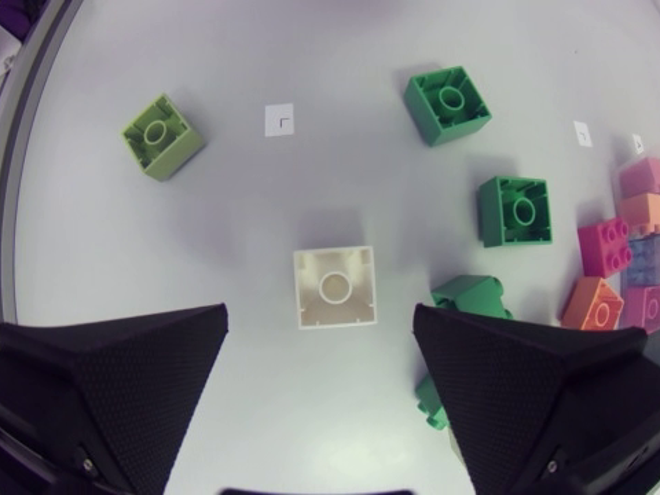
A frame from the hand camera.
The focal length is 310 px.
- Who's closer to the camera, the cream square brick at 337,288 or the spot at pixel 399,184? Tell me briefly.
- The cream square brick at 337,288 sits closer.
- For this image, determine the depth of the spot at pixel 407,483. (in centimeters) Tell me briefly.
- I'd estimate 13.7 centimeters.
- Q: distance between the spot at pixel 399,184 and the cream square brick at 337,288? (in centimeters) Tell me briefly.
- The distance is about 6.1 centimeters.
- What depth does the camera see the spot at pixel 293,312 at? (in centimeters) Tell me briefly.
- Roughly 14.4 centimeters.
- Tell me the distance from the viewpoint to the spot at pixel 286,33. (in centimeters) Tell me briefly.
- It's roughly 15.4 centimeters from the lens.
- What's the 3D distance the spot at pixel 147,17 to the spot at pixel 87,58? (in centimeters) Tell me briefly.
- Close to 6.0 centimeters.
